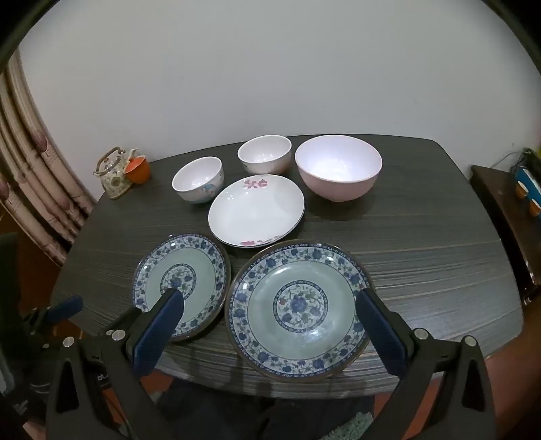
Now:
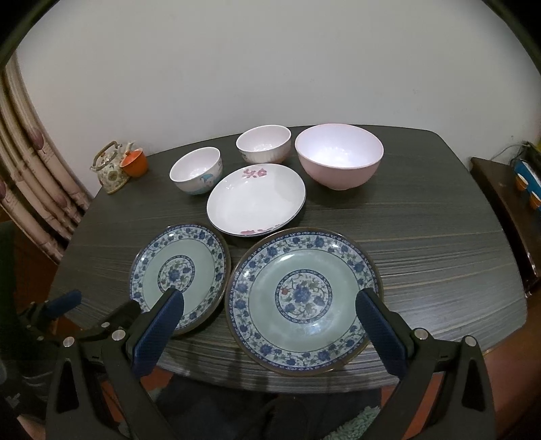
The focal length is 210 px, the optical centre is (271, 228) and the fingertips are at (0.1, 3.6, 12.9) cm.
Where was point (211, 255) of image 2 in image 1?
[212, 265]
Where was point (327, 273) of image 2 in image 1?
[323, 284]
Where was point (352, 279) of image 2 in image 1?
[348, 290]
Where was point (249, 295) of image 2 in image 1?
[248, 304]
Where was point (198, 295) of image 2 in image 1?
[199, 303]
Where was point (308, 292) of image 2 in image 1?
[305, 303]
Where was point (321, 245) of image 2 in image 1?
[319, 257]
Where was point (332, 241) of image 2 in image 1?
[329, 254]
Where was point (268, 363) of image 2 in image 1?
[265, 369]
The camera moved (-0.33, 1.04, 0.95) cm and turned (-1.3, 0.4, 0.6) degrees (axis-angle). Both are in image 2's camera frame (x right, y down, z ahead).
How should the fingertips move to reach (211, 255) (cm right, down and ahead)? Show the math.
In image 1: (212, 265)
Lens distortion: small
With the camera's turn undone = (212, 265) rotated by (1.3, -0.4, -0.6) degrees = (211, 261)
Parallax in y = 261 - 255 = 6 px, too small to triangulate
Depth ~ 31.1 cm
Right of the camera ~ -9.1 cm
Down from the camera ~ 4.1 cm
Offset = (right, down, depth) - fingertips = (-9.1, 4.1, 31.1) - (0.1, 3.6, 12.9) = (-9.2, 0.5, 18.2) cm
If I closed now, would that point be between the fingertips? no
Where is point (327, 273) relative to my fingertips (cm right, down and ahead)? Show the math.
In image 1: (323, 284)
Lens distortion: small
With the camera's turn undone = (323, 284) rotated by (1.3, -0.4, -0.6) degrees = (322, 278)
Parallax in x = 322 - 327 = -5 px, too small to triangulate
Depth ~ 26.5 cm
Right of the camera ~ 7.4 cm
Down from the camera ~ 6.0 cm
Offset = (right, down, depth) - fingertips = (7.4, 6.0, 26.5) - (0.1, 3.6, 12.9) = (7.3, 2.4, 13.6) cm
If I closed now, would that point be between the fingertips? no
